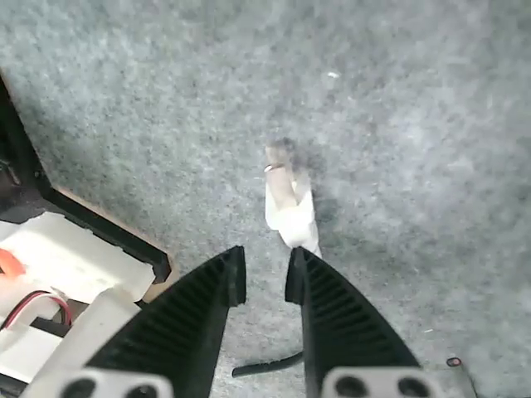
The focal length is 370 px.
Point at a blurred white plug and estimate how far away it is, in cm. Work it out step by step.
Pixel: (290, 203)
Edges: (264, 203), (312, 196)
Size in the image = sqrt((312 - 264)^2 + (203 - 196)^2) = 49 px
Actual size ≈ 1.8 cm
Distance from the camera = focal length * actual size / size in the image = 370 * 1.8 / 49 = 13.6 cm
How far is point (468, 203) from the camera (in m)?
0.115
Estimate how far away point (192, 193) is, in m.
0.142
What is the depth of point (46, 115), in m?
0.137
